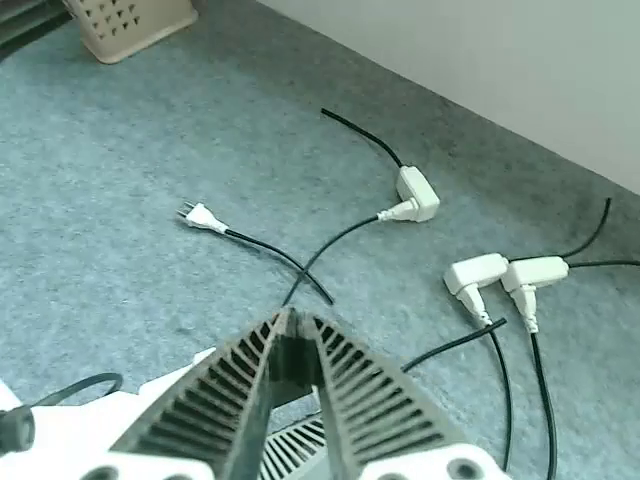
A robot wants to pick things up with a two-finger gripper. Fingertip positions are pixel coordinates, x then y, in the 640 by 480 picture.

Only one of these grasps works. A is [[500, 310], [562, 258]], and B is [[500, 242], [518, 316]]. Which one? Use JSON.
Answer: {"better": "A", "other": "slips"}

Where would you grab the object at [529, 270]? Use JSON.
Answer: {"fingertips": [[472, 256], [548, 300]]}

